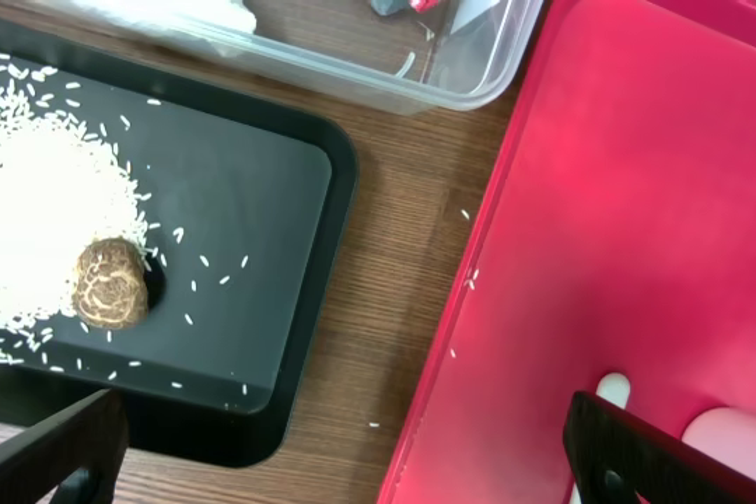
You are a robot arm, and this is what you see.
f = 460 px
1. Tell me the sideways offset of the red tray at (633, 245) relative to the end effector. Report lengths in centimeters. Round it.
It's 18 cm to the right.
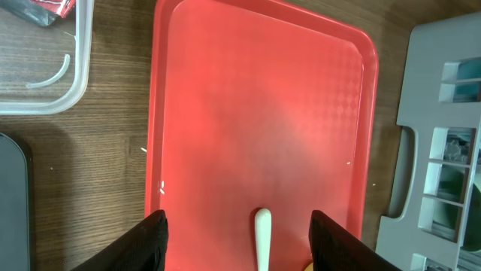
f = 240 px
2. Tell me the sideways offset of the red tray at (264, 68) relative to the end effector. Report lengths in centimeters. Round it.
It's 3 cm to the right.
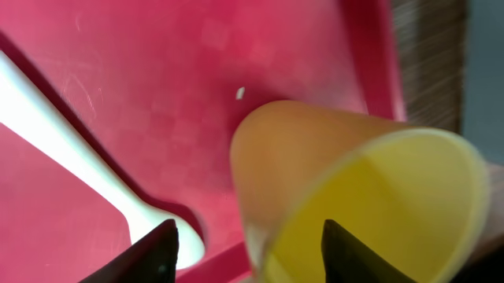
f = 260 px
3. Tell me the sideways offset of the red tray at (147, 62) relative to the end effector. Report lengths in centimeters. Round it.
It's 5 cm to the left.
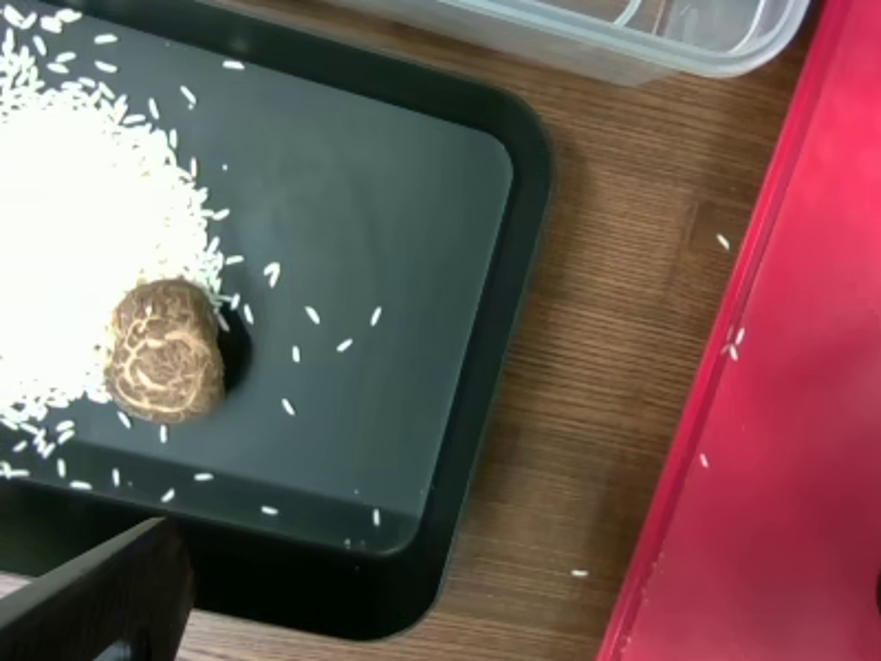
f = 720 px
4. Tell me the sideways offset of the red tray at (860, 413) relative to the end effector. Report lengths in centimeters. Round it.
It's 13 cm to the right.
